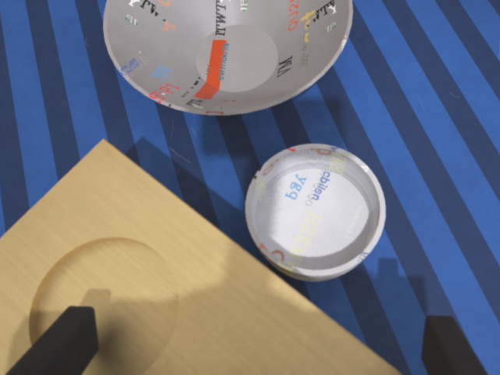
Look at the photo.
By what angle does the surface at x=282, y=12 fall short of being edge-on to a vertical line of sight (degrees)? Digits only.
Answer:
45
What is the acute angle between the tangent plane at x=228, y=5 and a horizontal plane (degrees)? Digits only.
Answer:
44
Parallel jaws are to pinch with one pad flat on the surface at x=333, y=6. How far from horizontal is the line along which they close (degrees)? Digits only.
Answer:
41
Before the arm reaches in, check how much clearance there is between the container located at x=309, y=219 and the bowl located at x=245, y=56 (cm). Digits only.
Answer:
1.9
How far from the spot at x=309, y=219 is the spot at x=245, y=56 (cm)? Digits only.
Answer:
9.6
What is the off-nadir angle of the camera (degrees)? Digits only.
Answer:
23
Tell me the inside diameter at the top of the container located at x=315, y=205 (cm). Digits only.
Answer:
5.2
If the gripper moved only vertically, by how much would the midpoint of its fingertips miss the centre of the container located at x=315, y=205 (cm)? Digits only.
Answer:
5.4
